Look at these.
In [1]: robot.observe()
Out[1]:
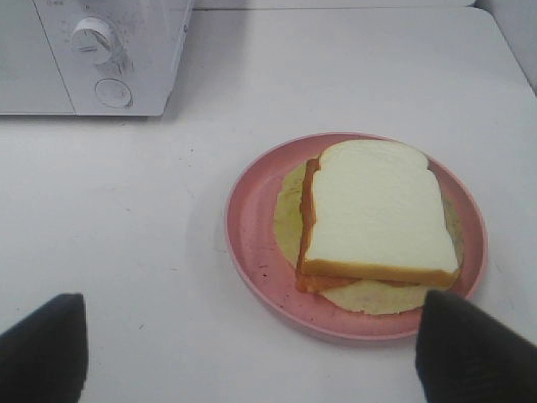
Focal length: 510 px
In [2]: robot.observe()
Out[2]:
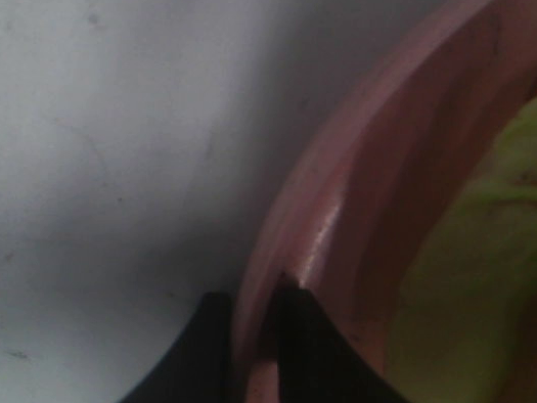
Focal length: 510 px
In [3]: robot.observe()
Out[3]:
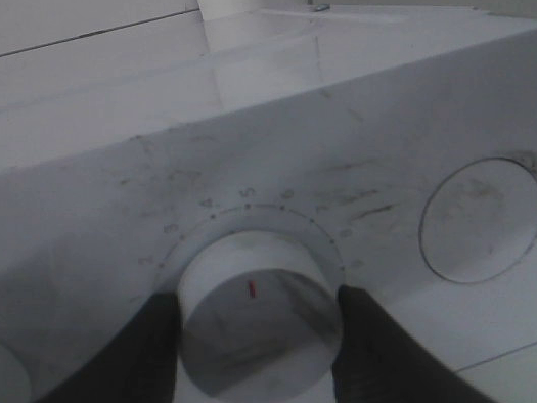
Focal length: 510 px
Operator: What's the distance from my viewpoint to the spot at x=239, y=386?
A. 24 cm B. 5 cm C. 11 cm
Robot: C
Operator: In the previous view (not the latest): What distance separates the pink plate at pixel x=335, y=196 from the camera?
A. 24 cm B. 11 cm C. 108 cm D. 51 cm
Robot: B
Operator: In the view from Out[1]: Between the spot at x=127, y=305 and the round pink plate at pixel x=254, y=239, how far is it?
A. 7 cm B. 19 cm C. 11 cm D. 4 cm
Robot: C
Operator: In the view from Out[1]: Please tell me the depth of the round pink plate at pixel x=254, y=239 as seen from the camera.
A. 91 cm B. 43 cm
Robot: B
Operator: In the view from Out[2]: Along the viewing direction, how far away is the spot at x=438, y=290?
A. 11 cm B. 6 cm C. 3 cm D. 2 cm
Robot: A
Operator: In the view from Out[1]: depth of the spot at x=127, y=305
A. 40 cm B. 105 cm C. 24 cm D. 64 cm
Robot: A
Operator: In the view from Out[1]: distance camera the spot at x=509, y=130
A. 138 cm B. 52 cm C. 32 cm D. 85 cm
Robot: B
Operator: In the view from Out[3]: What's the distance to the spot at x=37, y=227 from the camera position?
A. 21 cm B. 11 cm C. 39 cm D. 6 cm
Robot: B
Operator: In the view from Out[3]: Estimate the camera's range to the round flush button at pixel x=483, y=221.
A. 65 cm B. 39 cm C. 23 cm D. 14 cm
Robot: D
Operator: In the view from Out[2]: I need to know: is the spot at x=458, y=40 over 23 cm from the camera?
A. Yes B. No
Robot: B
